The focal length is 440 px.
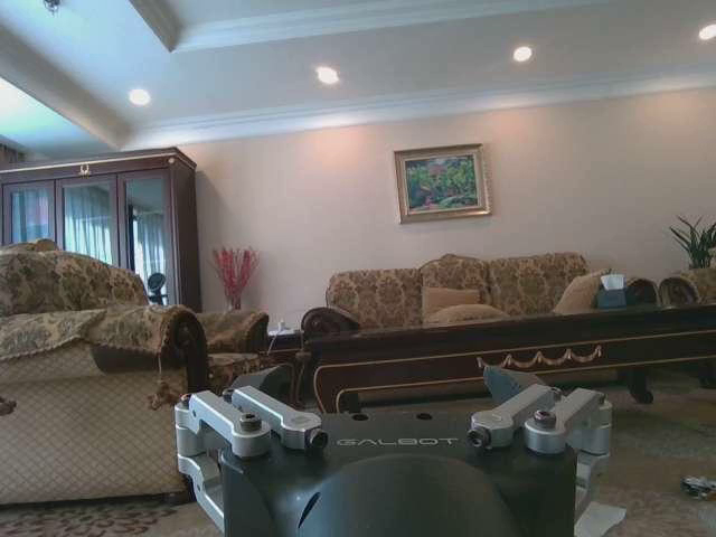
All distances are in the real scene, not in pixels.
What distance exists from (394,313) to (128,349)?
2255 millimetres

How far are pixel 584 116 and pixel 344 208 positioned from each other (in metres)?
2.247

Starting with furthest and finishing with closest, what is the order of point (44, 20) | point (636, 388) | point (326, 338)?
point (44, 20) > point (636, 388) > point (326, 338)

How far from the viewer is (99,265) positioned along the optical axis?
206.7 cm

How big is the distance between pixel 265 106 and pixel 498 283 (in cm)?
250.5

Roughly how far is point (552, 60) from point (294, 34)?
2079 millimetres

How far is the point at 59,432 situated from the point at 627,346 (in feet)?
6.435

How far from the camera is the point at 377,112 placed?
12.825 ft

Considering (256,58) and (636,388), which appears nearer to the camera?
(636,388)

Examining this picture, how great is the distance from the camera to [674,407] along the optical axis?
6.865 feet

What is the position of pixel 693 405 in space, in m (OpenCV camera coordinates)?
(1.609, 0.634, 2.107)

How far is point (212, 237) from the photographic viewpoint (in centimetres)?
385.4

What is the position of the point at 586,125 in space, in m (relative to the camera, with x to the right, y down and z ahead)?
(1.976, -1.292, 3.808)

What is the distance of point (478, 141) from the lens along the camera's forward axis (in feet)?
12.600

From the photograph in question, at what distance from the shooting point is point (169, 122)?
13.028ft

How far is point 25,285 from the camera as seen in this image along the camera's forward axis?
5.138 feet

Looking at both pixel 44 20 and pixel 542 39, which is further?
pixel 542 39

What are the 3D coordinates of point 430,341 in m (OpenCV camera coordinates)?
(0.255, 0.245, 1.598)

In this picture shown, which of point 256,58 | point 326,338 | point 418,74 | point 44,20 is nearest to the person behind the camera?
point 326,338

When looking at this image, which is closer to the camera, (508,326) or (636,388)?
(508,326)

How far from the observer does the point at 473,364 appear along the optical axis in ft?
5.235

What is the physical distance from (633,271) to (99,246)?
433.2cm

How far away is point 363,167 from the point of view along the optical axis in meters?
3.866
